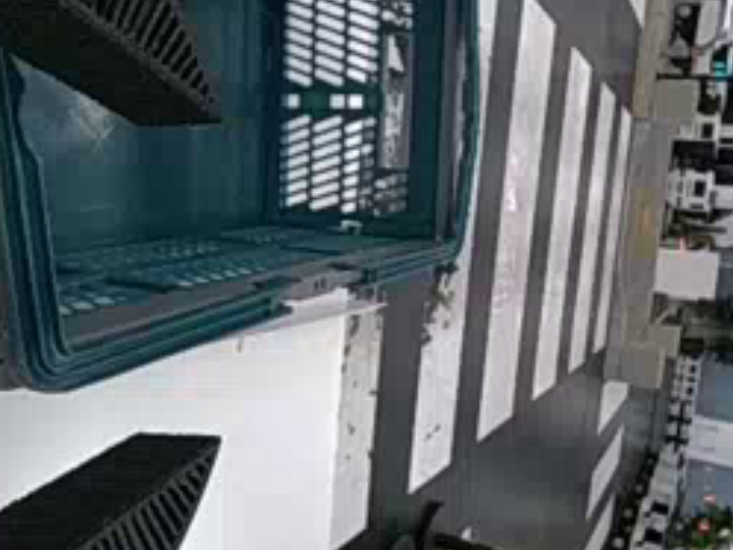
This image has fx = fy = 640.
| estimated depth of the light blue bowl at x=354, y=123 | light blue bowl not found |
| the spot at pixel x=460, y=327 z distance from camera | 2.84 m |
| the spot at pixel x=725, y=186 depth from viewpoint | 8.58 m |
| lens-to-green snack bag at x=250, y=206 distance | not visible |
| crate pixel | x=151, y=319 |
